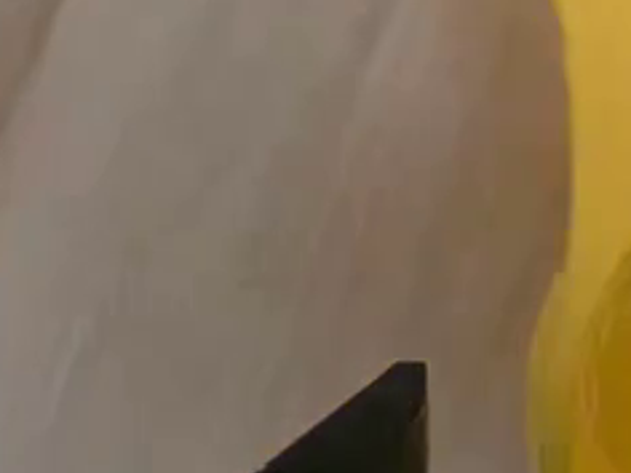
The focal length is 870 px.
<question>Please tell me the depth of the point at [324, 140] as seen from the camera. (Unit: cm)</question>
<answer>13.6cm</answer>
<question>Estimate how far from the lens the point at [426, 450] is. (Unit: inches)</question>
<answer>3.7in</answer>
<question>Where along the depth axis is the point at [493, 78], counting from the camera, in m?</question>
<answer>0.134m</answer>
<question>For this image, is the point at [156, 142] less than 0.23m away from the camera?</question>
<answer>yes</answer>
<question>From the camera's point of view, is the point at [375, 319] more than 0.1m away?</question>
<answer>yes</answer>
